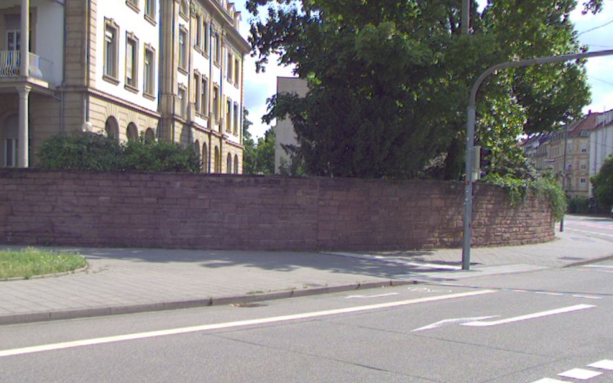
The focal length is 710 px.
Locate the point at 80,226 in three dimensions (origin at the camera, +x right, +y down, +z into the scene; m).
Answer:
(-6.58, 0.97, 20.15)

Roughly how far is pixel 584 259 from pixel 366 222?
6.61 m

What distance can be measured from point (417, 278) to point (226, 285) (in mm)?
4987

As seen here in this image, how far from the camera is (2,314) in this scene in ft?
28.9

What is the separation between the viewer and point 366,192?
23.9 meters

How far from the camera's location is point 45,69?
31907 millimetres

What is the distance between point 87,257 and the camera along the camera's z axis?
16.4m

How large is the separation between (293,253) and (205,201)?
301 cm

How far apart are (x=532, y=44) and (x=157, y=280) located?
55.8 feet

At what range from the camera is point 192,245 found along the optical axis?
69.3ft

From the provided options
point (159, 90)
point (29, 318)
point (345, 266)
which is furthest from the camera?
point (159, 90)

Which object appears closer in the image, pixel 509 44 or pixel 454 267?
pixel 454 267

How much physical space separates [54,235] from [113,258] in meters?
4.20

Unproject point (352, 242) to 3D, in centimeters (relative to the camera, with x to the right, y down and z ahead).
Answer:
(143, 161, 2370)

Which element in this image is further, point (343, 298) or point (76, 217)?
point (76, 217)

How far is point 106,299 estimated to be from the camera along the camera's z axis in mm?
10510

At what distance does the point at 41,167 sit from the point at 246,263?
751cm

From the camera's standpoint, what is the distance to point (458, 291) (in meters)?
14.2

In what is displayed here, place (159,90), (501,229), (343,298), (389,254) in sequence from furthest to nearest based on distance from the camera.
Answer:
1. (159,90)
2. (501,229)
3. (389,254)
4. (343,298)

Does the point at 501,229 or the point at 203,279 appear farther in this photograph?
the point at 501,229

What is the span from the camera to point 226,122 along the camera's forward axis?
6176 centimetres

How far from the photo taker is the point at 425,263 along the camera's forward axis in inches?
798

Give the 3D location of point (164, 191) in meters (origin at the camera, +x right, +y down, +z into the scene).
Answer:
(-4.21, 0.00, 20.74)
